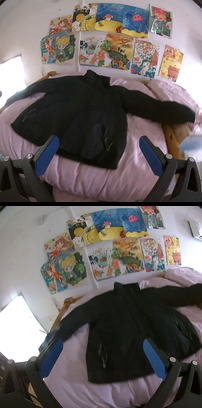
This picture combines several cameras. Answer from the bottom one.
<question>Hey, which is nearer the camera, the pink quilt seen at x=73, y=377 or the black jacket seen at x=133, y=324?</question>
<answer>the pink quilt</answer>
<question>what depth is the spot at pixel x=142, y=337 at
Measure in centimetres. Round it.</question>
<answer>32 cm</answer>
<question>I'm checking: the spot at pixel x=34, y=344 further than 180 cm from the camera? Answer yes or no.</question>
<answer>no</answer>
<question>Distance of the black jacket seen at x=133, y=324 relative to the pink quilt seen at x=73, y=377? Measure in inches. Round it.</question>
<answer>14 in</answer>
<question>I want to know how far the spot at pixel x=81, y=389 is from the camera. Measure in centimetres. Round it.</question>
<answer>23 cm</answer>
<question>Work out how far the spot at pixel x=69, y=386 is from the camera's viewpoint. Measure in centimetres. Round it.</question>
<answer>23 cm</answer>
